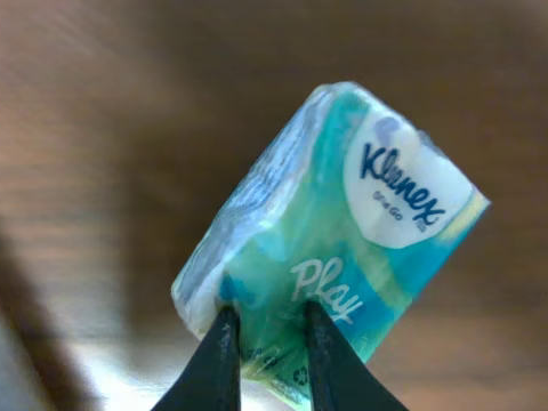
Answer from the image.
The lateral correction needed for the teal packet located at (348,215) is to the right.
